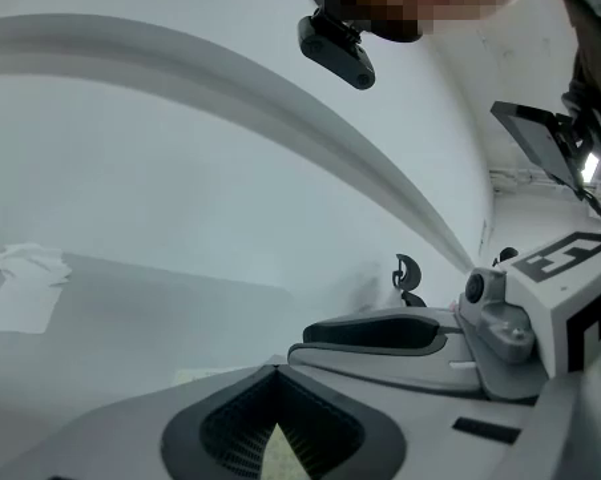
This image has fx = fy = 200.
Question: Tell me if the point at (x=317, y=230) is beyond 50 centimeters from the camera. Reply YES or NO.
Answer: YES

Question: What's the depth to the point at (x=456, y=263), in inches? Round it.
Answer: 91 inches

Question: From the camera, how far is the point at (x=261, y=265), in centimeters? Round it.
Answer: 81 centimeters

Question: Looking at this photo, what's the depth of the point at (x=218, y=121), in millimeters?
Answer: 649 millimeters

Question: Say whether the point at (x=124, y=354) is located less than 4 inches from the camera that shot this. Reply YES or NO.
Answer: NO

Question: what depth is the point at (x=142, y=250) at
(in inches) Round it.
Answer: 22 inches

